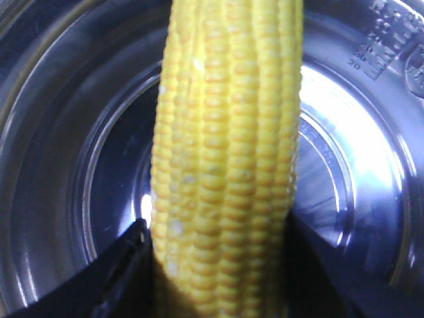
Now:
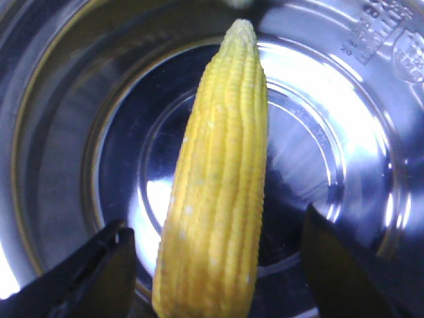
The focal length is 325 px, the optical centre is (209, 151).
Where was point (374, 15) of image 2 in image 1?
[385, 28]
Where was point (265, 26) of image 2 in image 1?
hidden
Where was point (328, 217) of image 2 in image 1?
[338, 242]
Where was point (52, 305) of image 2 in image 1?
on the gripper
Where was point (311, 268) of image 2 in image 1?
on the gripper
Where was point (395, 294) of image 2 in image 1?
on the gripper
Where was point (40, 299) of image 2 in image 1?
on the gripper
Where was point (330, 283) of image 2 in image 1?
on the gripper
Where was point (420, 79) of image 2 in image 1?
out of view
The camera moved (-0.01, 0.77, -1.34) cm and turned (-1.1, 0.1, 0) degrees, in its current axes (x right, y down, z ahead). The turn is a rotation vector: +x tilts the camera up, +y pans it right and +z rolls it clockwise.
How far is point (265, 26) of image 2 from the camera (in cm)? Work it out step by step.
Match in image 1: hidden, so can't triangulate
Depth ≈ 20.4 cm
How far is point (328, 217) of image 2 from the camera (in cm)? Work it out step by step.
Match in image 1: (338, 242)
Lens distortion: small
Without the rotation = (338, 242) rotated by (1.1, -0.1, 0) degrees = (337, 235)
Disparity in y = 235 - 217 = 18 px
Pixels from centre = 235 - 151 = 84 px
Depth = (focal length × move down - pixels from centre × move ahead) / disparity = (325 × 0.77 - 84 × (-1.34)) / 18 = (250.25 - (-112.56)) / 18 = 362.81 / 18 = 20.2 cm
